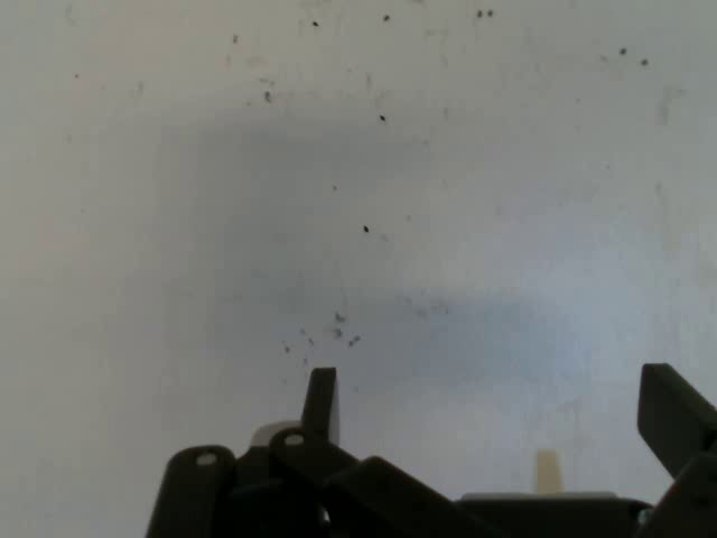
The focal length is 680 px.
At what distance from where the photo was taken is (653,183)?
0.958ft

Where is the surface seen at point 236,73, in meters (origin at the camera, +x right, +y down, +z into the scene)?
(-0.060, -0.096, 0.334)

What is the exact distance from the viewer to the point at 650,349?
27.4 centimetres

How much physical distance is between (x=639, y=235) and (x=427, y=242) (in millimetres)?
88

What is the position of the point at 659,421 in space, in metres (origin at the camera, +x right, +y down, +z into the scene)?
(0.071, 0.036, 0.162)

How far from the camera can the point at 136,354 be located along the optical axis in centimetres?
30.2

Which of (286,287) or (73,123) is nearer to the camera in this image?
(286,287)

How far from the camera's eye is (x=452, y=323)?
28.7 cm

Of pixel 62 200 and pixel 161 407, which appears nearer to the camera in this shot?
pixel 161 407

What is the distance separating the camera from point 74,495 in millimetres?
289

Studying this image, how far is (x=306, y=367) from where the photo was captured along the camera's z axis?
0.952ft

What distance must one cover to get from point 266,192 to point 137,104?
0.083 meters

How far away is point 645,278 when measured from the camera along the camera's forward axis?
11.08 inches

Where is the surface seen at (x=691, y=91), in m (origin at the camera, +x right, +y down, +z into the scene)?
(0.147, -0.079, 0.301)

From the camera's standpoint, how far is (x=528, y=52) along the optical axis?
0.317 m

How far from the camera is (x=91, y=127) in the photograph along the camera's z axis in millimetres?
337

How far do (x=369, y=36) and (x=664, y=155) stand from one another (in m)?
0.146

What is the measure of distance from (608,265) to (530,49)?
0.355ft

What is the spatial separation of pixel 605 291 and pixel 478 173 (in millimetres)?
75

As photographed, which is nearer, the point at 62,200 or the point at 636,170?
the point at 636,170

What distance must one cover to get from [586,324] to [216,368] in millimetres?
157
